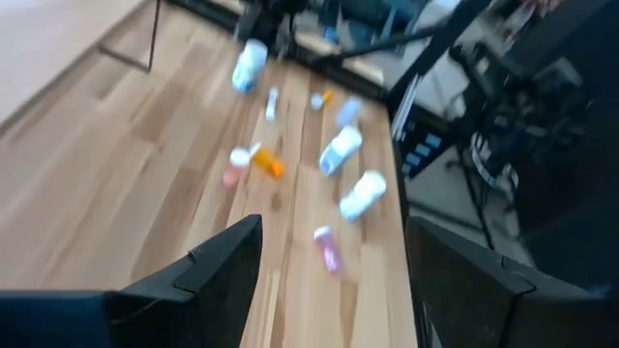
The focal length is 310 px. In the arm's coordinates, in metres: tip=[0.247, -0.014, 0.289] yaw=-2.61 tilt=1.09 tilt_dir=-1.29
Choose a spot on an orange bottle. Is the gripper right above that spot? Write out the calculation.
Orange bottle: pixel (263, 158)
Going straight down, the gripper lands: below the picture
Error right in the picture ≈ 0.041 m
Error up in the picture ≈ 0.296 m
Picture right, in the arm's axes = (cos(yaw), sin(yaw)) = (cos(-2.61), sin(-2.61)) = (-0.862, -0.507)
Picture up, in the arm's axes = (-sin(yaw), cos(yaw)) = (0.507, -0.862)
Move = error right × picture right + error up × picture up = 0.041 × (-0.862, -0.507) + 0.296 × (0.507, -0.862) = (0.115, -0.276) m
Goal = tip + move = (0.247, -0.014) + (0.115, -0.276) = (0.362, -0.290) m
Length of the move = √(0.115² + (-0.276)²) = 0.299 m
Lined up (within 0.02 m)? 0.299 ≥ 0.02, so no
